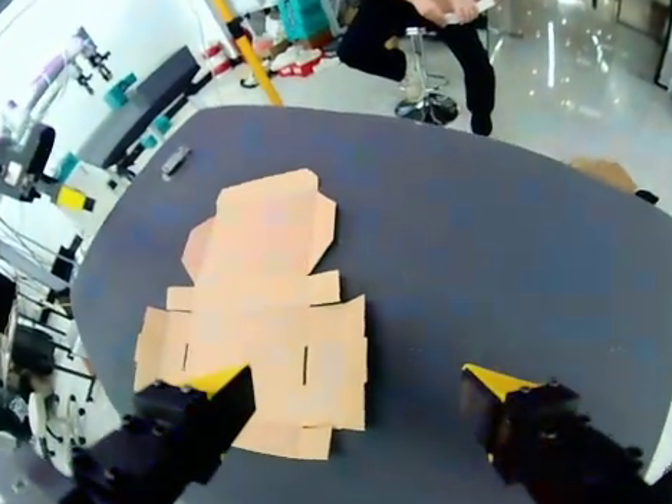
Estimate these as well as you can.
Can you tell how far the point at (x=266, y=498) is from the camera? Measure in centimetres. 25.1 centimetres.
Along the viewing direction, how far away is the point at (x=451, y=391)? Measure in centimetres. 25.7 centimetres.
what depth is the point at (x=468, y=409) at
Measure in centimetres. 10.6 centimetres.
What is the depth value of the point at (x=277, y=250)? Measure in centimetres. 40.5 centimetres.
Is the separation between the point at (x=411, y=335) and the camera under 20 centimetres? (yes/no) No.
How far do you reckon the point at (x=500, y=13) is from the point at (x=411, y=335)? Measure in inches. 145.0 inches.
